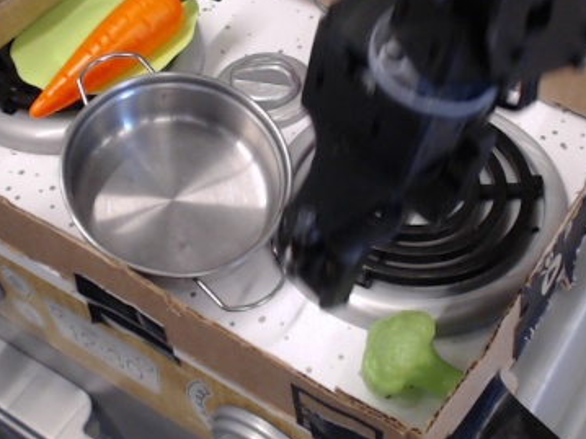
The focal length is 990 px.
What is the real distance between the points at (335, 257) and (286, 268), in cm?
1.6
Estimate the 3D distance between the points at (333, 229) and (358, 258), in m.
0.020
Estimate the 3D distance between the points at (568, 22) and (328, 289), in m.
0.121
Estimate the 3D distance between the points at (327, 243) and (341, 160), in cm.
2.7
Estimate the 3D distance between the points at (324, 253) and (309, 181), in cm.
2.3
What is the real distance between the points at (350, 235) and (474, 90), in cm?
6.9
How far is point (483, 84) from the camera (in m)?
0.278
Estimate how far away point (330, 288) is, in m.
0.320
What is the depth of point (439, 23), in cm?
25.9
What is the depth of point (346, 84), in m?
0.301
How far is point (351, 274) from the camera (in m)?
0.323
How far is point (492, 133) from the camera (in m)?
0.348
